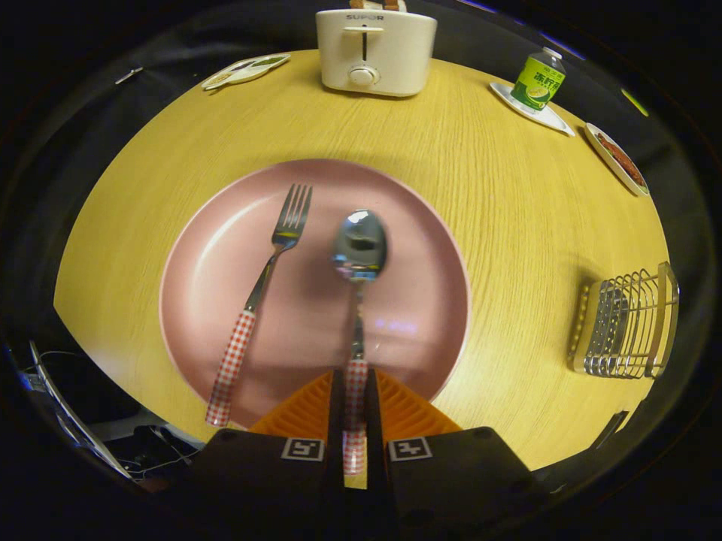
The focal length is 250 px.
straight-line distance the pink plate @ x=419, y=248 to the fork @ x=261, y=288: 11.2 cm
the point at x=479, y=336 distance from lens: 16.0 cm
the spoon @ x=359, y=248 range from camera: 16.3 cm
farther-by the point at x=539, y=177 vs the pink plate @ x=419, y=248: 3.9 cm
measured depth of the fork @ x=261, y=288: 15.9 cm
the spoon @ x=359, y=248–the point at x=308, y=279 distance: 4.2 cm
